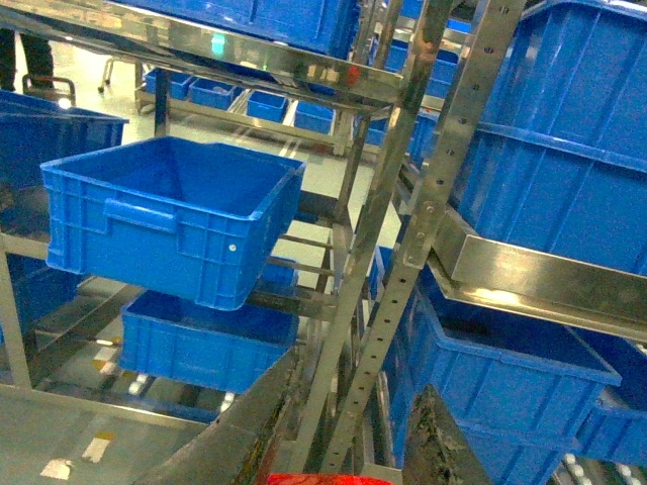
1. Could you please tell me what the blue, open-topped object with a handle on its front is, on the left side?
A plastic storage crate.
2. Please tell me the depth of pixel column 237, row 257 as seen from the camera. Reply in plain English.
The camera is separated from pixel column 237, row 257 by 601 mm.
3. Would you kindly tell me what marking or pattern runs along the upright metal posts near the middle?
A row of small round holes runs along their length.
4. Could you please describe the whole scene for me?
The photo shows metal racks with many blue plastic containers on and beneath them, in what looks like a storage or work area. Upright metal posts stand near the middle, and a pale floor is visible behind the racks. Dark gripper fingers reach in from the bottom edge, with something red between them.
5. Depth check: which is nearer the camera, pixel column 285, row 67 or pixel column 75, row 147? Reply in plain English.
Comparing how far pixel column 285, row 67 and pixel column 75, row 147 are from the camera, the nearer is pixel column 285, row 67.
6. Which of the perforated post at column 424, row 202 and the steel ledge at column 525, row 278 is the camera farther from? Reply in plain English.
Depth comparison of the perforated post at column 424, row 202 and the steel ledge at column 525, row 278: the farther is the perforated post.
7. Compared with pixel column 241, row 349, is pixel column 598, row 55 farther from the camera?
No.
